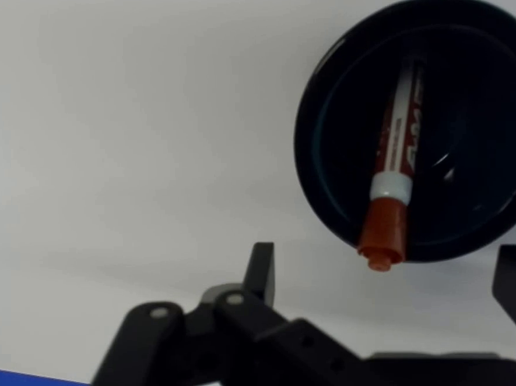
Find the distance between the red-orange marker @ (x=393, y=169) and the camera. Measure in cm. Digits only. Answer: 17.8
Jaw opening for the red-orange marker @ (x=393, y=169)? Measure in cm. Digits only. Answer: 1.7
